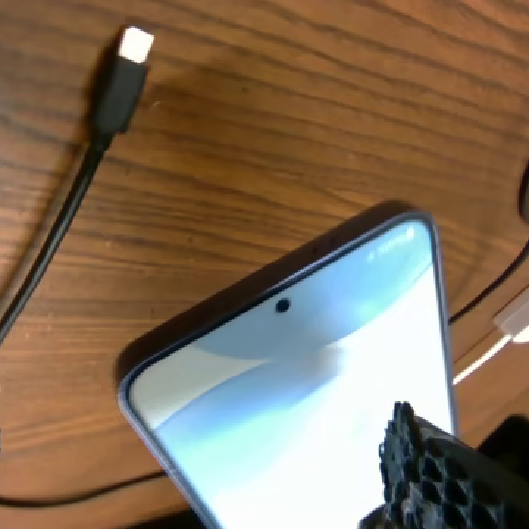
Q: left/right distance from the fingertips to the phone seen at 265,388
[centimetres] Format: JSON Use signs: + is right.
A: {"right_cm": 1.6}
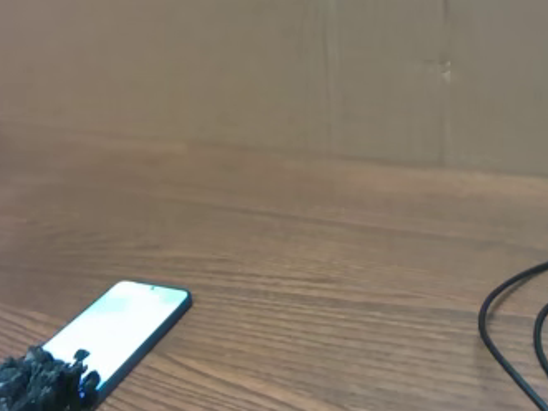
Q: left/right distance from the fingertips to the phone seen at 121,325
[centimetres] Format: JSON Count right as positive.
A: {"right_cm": -16.6}
